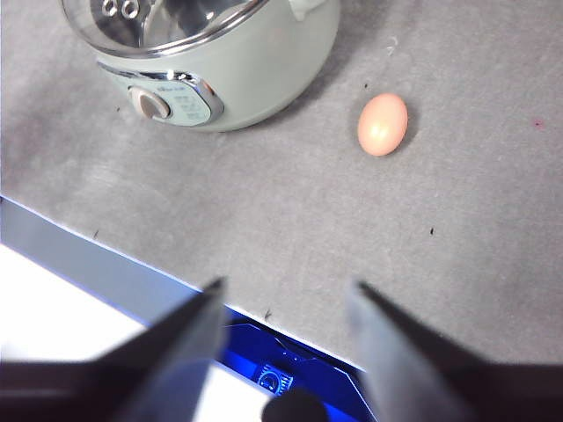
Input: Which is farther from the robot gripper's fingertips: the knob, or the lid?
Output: The lid
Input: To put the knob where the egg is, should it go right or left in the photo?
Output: Right
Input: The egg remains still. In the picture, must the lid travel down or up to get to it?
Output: Down
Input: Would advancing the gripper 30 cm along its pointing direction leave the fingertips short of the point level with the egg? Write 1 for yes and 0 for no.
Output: 0
